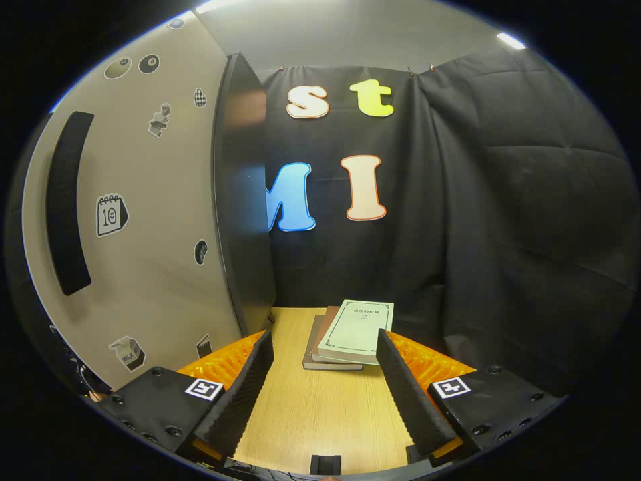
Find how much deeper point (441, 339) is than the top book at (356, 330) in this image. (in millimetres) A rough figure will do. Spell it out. Two hundred twenty-two millimetres.
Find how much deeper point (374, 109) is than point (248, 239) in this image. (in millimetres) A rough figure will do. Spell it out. Two hundred seventy-three millimetres.
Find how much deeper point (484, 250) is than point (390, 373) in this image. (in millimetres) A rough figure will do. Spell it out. Four hundred ninety-four millimetres.
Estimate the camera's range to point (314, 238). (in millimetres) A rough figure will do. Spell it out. Eight hundred forty-seven millimetres.
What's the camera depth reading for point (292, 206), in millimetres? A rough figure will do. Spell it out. Eight hundred twenty-seven millimetres.
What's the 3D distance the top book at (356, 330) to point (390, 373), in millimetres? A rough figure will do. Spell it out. Four hundred sixteen millimetres.
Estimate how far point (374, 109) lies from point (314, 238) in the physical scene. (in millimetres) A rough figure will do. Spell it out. Seven hundred five millimetres.
